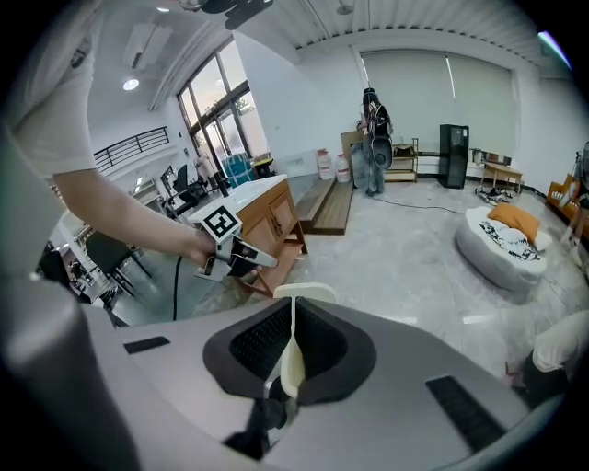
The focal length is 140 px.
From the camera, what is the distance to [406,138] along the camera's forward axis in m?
1.883

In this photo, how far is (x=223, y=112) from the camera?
312.0 cm

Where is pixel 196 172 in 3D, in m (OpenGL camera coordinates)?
(-3.979, 2.423, -4.684)

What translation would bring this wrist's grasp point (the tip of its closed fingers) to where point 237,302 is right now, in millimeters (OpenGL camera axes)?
(-465, -520, -926)

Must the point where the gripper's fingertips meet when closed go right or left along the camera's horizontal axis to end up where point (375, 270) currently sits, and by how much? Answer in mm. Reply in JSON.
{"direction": "right", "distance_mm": 631}

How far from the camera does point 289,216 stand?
1.003 metres

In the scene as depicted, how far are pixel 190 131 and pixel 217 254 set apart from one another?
21.662 ft

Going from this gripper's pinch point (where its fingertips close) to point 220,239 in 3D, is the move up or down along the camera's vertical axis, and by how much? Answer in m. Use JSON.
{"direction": "up", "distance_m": 0.039}

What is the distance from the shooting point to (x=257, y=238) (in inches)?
28.63

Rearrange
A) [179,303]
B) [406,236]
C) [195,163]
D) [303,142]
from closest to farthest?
1. [179,303]
2. [406,236]
3. [303,142]
4. [195,163]

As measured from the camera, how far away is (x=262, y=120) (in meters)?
2.663

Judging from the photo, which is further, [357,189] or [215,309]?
[357,189]

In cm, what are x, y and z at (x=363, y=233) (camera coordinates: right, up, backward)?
(70.9, -0.7, -135.9)

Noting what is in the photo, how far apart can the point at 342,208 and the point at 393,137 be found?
6.141 feet

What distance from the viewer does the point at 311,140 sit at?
8.472 ft

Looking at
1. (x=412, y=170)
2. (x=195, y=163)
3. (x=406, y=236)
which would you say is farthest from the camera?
(x=195, y=163)

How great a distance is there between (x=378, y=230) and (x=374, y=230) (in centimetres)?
4.8

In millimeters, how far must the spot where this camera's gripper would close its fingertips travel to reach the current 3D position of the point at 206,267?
244

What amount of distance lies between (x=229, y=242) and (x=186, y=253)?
0.333 ft

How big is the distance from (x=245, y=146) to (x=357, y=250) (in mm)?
4074

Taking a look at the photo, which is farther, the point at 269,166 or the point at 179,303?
the point at 269,166

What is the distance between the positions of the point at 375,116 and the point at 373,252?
161.1 cm

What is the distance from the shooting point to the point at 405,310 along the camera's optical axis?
2.197 feet

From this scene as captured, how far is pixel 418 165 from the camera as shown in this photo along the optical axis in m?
1.988

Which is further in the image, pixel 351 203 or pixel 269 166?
pixel 269 166

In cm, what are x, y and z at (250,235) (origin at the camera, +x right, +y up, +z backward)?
(-22.4, -1.7, -68.3)

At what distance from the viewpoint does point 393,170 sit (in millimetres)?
2208
